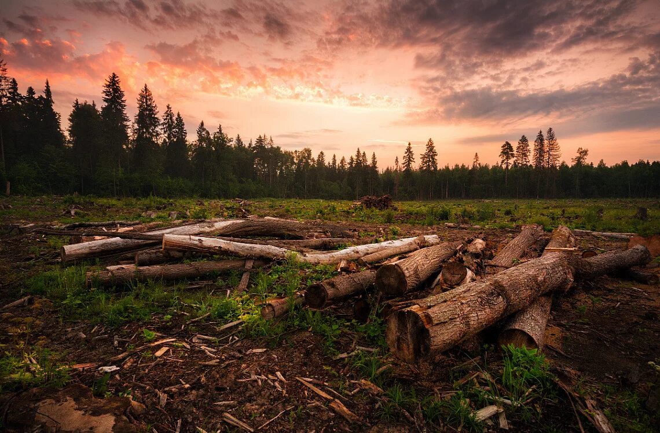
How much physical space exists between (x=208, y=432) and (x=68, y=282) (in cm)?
543

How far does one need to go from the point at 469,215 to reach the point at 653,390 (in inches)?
680

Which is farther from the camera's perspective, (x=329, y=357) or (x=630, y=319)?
(x=630, y=319)

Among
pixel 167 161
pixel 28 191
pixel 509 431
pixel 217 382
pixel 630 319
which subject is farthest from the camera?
pixel 167 161

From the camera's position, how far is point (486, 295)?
3.58 metres

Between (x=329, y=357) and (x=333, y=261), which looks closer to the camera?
(x=329, y=357)

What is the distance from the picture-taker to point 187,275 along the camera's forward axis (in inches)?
235

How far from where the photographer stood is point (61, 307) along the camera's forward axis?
4.88 meters

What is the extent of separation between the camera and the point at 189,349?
3752 mm

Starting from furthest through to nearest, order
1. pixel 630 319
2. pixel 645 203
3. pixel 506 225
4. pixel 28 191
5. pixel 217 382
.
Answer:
1. pixel 645 203
2. pixel 28 191
3. pixel 506 225
4. pixel 630 319
5. pixel 217 382

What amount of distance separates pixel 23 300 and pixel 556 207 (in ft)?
122

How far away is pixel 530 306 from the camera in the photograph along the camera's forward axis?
13.8 feet

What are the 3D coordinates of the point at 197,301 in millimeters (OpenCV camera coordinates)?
(-2499, 1589, 5133)

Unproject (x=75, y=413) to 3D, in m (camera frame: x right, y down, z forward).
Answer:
(-2.18, 1.69, 2.34)

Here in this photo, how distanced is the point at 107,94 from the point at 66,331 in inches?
2332

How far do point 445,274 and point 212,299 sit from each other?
14.3 ft

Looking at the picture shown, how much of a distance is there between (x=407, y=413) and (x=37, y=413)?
10.6 feet

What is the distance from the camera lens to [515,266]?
195 inches

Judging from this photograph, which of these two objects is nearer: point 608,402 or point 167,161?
point 608,402

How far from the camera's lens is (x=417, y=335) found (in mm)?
3021

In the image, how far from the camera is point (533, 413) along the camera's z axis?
2619 mm

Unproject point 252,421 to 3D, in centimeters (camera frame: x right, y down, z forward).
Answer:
(-73, 194, 259)

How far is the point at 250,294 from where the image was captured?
5465 millimetres
